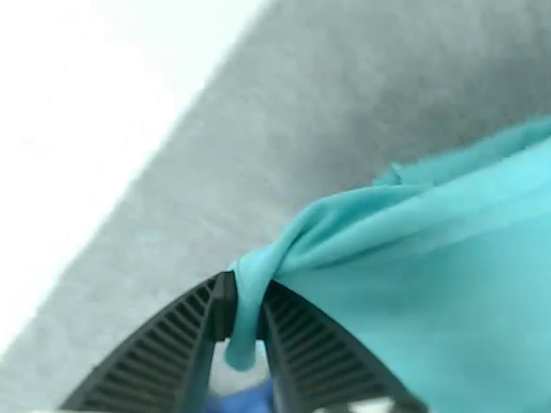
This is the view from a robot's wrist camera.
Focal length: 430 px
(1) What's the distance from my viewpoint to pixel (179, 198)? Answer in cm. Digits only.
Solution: 37.4
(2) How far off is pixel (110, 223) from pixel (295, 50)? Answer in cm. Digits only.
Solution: 22.9
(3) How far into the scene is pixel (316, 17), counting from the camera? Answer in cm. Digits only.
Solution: 35.2
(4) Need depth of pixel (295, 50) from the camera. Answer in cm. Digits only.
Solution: 35.5
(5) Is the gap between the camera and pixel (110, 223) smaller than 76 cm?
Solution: Yes
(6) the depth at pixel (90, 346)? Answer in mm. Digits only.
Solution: 380
